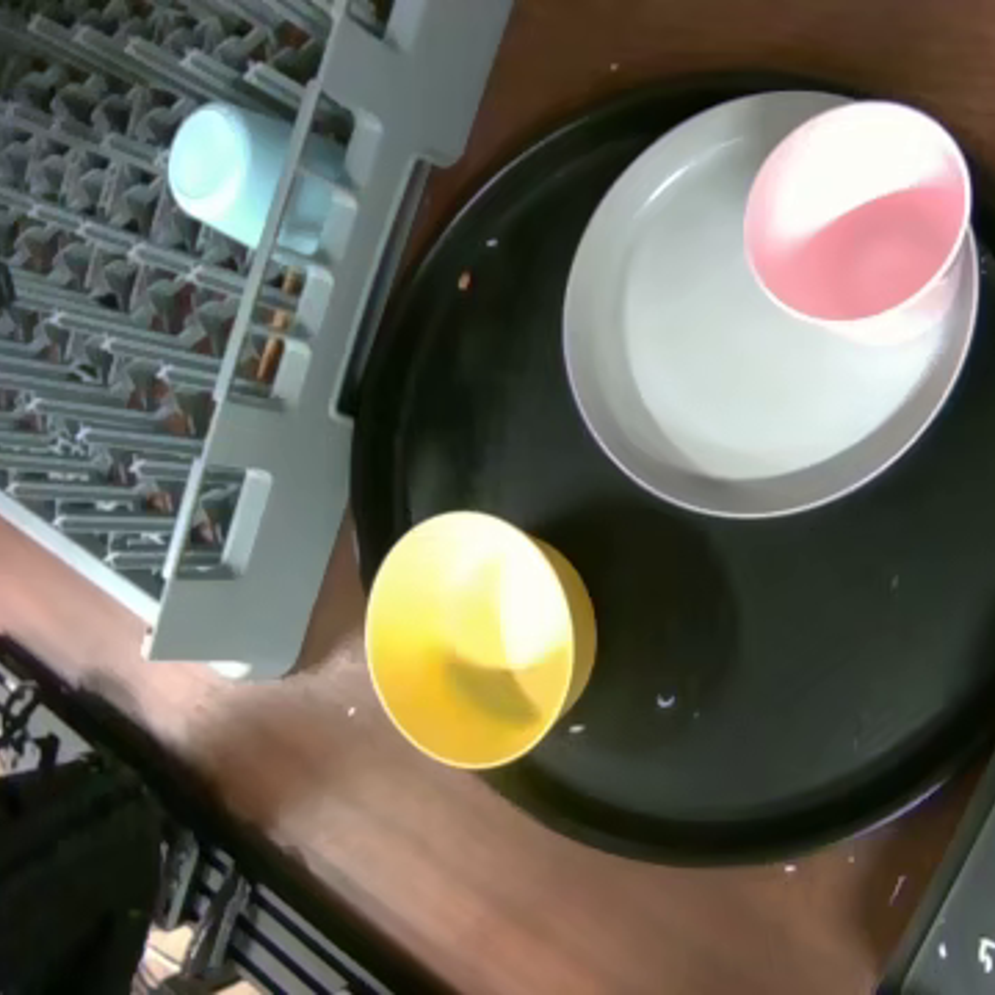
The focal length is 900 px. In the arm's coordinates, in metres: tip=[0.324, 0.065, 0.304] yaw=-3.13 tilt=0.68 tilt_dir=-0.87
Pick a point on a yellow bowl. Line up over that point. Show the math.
Yellow bowl: at (482, 617)
Spot straight below the gripper: (929, 631)
Error right in the picture ≈ -0.219 m
Error up in the picture ≈ 0.000 m
Picture right, in the arm's axes = (cos(yaw), sin(yaw)) = (cos(-3.13), sin(-3.13)) = (-1.000, -0.012)
Picture up, in the arm's axes = (-sin(yaw), cos(yaw)) = (0.012, -1.000)
Move = error right × picture right + error up × picture up = -0.219 × (-1.000, -0.012) + 0.000 × (0.012, -1.000) = (0.219, 0.003) m
New position = tip + move = (0.324, 0.065) + (0.219, 0.003) = (0.543, 0.068) m
Length of the move = √(0.219² + 0.003²) = 0.219 m
Lined up before the move (within 0.02 m)? 0.219 ≥ 0.02, so no
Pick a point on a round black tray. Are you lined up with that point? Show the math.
Round black tray: at (830, 637)
Spot straight below the gripper: (929, 631)
Error right in the picture ≈ -0.041 m
Error up in the picture ≈ -0.004 m
Picture right, in the arm's axes = (cos(yaw), sin(yaw)) = (cos(-3.13), sin(-3.13)) = (-1.000, -0.012)
Picture up, in the arm's axes = (-sin(yaw), cos(yaw)) = (0.012, -1.000)
Move = error right × picture right + error up × picture up = -0.041 × (-1.000, -0.012) + (-0.004) × (0.012, -1.000) = (0.041, 0.004) m
New position = tip + move = (0.324, 0.065) + (0.041, 0.004) = (0.365, 0.069) m
Length of the move = √(0.041² + 0.004²) = 0.041 m
Lined up (within 0.02 m)? 0.041 ≥ 0.02, so no
